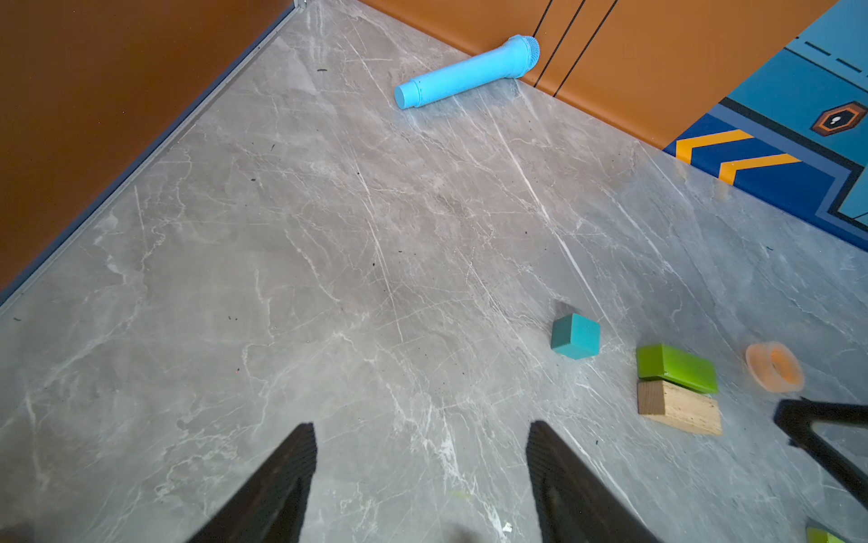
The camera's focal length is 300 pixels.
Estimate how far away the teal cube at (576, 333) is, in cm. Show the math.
Physical size: about 4.1 cm
Edge pixels: (574, 359), (578, 315)
Size in the image = sqrt((578 - 574)^2 + (359 - 315)^2) = 44 px
Depth = focal length * physical size / size in the image = 300 * 4.1 / 44 = 28.0 cm
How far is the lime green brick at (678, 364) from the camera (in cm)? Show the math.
Physical size: about 3.2 cm
Edge pixels: (674, 382), (682, 350)
Size in the image = sqrt((682 - 674)^2 + (382 - 350)^2) = 33 px
Depth = focal length * physical size / size in the image = 300 * 3.2 / 33 = 29.1 cm
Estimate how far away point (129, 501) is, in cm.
19.7
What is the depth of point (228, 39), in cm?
38.1
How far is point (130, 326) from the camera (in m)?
0.23
